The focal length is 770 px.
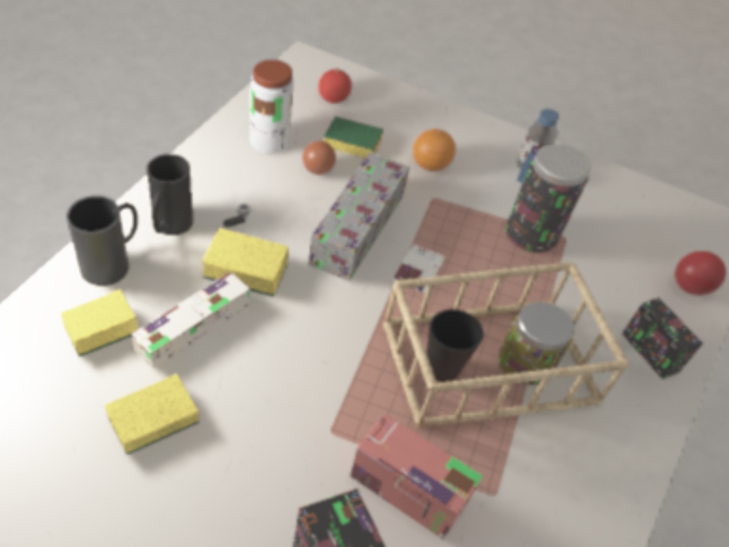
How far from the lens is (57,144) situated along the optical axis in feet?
8.135

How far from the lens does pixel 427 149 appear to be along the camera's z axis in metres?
1.318

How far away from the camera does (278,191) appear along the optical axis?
1.289 metres

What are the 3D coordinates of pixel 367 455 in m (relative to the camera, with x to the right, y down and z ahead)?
(0.004, 0.213, 0.903)

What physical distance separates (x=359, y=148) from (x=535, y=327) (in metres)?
0.483

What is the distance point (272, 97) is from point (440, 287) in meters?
0.406

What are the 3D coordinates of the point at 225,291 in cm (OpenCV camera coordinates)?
(-19.6, 2.5, 108.5)

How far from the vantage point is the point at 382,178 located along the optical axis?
1239 mm

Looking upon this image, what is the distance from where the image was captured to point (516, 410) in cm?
104.8

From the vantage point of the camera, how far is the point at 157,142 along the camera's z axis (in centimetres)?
254.2

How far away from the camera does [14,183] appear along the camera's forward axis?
7.663 feet

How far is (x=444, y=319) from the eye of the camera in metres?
1.057

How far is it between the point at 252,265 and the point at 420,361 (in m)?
0.299

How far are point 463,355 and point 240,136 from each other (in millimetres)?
604

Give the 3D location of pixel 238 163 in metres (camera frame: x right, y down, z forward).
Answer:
(-0.214, -0.189, 1.324)

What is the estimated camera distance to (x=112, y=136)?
2535 mm

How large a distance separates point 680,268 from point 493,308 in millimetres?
285

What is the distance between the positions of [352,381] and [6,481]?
0.468 metres
